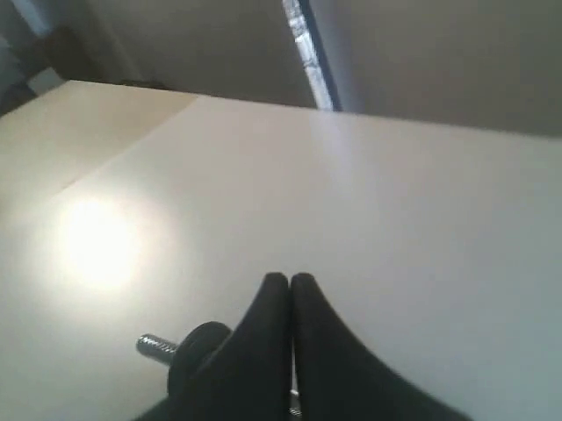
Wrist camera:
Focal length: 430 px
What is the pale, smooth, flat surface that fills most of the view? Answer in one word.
Table

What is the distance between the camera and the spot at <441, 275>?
Roughly 0.503 meters

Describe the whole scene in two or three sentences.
A pale, smooth tabletop fills most of the view, with a bright glare spot on its left side. Dark, pointed gripper fingers reach up from the bottom edge, next to a rounded black object with a threaded metal stud sticking out. Behind the table is a plain grey background with a light vertical strip.

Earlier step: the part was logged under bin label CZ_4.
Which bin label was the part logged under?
CZ_4

